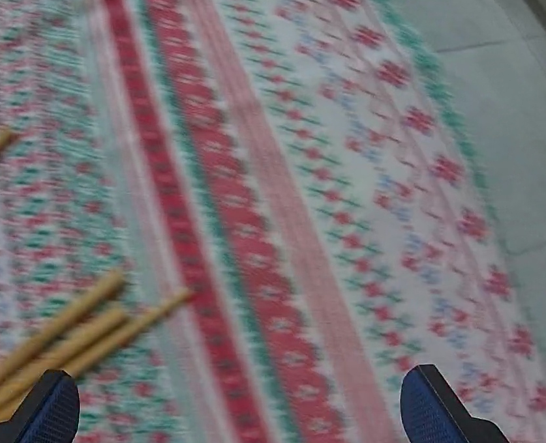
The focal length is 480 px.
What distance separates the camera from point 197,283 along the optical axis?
0.207 metres

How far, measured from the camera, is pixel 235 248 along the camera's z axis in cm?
21.2

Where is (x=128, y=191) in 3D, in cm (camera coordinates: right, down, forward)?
(-6.8, -1.4, 22.3)

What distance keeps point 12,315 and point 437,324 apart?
0.194 meters

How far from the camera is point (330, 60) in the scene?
242mm

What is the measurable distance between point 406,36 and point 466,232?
11.7 centimetres

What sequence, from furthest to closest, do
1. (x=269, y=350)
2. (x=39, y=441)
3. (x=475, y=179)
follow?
(x=475, y=179)
(x=269, y=350)
(x=39, y=441)

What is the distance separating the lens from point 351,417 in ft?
0.608

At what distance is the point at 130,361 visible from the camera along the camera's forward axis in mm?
197

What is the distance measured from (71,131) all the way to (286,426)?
0.179 metres

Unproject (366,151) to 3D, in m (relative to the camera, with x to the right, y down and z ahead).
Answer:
(0.044, -0.033, 0.225)

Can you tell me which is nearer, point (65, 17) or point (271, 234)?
point (271, 234)

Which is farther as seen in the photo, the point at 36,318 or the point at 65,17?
the point at 65,17

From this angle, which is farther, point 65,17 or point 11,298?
point 65,17

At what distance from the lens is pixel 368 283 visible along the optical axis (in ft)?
0.670

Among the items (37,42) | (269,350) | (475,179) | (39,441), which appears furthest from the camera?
(37,42)

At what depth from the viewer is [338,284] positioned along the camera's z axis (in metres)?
0.204

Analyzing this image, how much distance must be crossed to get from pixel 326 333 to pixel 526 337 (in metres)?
0.093

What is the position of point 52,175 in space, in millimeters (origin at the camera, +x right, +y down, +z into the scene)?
(-111, -24, 229)

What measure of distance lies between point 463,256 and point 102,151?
0.587ft

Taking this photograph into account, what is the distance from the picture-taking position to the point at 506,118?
1.951 ft

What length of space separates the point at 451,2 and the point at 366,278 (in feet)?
2.104

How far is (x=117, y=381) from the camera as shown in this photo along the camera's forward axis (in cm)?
19.4
